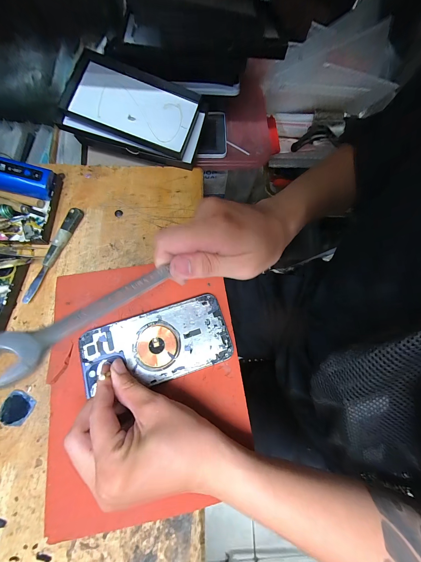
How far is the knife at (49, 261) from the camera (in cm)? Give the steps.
Edges: (79, 209), (23, 303)
Real size across the line of sight ≈ 13.8 cm
Size in pixels = √((79 - 23)² + (303 - 209)²) = 109 px
Focal length ≈ 220 px
Depth = focal length × real size / size in pixels = 220 × 13.8 / 109 = 27.9 cm
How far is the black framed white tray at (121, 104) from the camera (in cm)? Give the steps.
Edges: (67, 82), (191, 132)
Real size across the line of sight ≈ 18.7 cm
Size in pixels = √((191 - 67)² + (132 - 82)²) = 134 px
Depth = focal length × real size / size in pixels = 220 × 18.7 / 134 = 30.7 cm
